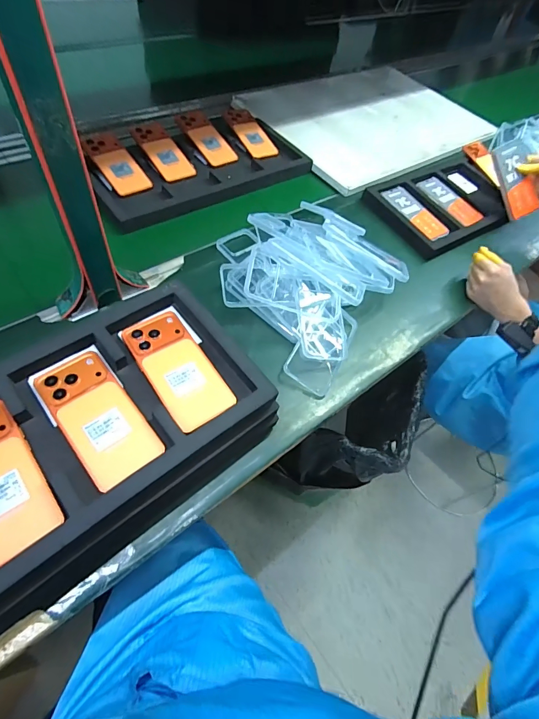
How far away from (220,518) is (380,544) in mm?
527

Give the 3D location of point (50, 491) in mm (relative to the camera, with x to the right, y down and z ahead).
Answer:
(-219, 132, 375)

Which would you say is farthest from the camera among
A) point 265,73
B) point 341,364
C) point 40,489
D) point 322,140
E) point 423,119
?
point 265,73

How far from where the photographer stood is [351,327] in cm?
65.7

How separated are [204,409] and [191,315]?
136mm

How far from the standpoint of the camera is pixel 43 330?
1.889 feet

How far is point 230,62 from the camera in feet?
5.12

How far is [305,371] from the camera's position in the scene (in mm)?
590

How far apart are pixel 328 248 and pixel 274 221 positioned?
0.10 m

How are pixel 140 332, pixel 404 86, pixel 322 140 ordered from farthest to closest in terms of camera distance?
1. pixel 404 86
2. pixel 322 140
3. pixel 140 332

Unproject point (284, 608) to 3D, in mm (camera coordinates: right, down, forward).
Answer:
(43, 705, 1058)

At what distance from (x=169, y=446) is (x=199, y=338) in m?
0.16

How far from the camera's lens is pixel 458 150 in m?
1.04

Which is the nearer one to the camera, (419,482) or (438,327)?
(438,327)

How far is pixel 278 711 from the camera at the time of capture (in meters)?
0.25

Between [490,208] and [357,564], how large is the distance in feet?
3.52

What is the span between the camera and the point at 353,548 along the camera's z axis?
118.5cm

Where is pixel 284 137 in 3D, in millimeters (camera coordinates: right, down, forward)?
(37, -555, 934)

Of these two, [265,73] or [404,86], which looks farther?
[265,73]

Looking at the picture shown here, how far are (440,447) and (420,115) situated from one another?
1.10m

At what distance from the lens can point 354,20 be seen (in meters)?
1.99

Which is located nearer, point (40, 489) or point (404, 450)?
point (40, 489)

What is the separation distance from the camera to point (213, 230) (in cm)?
87.1
